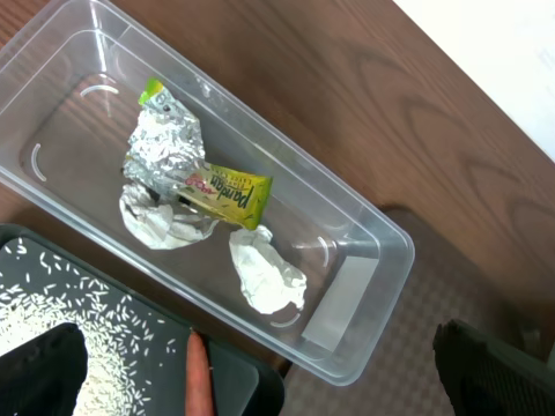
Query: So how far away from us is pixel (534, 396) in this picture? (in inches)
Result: approx. 2.6 inches
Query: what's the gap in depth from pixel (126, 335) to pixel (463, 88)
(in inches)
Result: approx. 7.2 inches
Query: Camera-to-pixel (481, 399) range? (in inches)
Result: approx. 3.3 inches
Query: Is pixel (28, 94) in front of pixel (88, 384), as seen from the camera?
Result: yep
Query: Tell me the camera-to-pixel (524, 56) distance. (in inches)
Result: approx. 17.4 inches
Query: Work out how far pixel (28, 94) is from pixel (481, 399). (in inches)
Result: approx. 12.1 inches
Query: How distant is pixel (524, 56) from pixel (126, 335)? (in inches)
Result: approx. 20.3 inches
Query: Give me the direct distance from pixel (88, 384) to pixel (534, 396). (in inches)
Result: approx. 12.8 inches
